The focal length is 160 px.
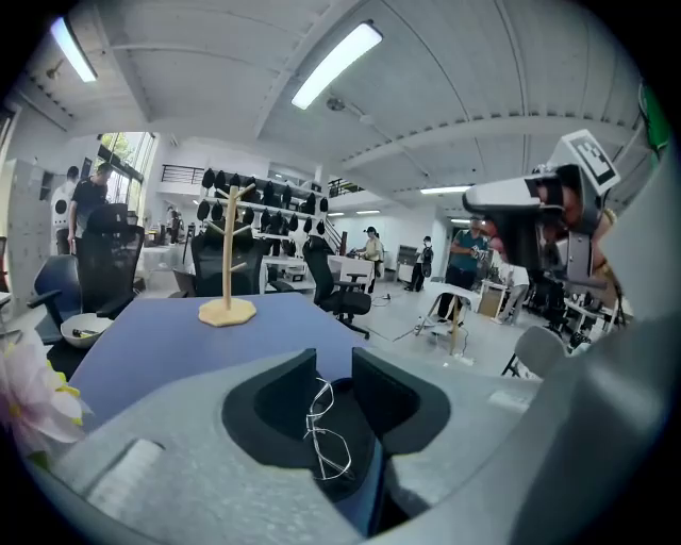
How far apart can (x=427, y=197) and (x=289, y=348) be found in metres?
5.248

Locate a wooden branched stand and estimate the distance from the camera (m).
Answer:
[228, 310], 0.399 m

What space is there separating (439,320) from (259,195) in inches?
120.49

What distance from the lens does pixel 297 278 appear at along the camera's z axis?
3042 mm

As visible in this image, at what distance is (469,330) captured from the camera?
86.22 inches

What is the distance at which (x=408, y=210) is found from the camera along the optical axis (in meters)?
4.934

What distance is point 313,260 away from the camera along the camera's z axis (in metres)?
1.595

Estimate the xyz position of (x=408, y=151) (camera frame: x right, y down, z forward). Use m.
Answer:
(1.272, -2.137, 2.371)

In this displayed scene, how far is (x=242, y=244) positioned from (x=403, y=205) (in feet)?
16.651

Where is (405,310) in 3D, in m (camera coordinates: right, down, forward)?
(1.321, 0.780, 2.910)

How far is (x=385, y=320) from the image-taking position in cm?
237.0

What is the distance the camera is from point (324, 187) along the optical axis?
3.191 m

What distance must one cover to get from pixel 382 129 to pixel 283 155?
1.827 m

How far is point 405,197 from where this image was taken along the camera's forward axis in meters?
4.221

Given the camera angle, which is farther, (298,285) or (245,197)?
(298,285)

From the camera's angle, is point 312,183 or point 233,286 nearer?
point 233,286

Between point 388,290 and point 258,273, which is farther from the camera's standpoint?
point 388,290

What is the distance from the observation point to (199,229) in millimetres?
1671

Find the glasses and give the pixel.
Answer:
(326,432)
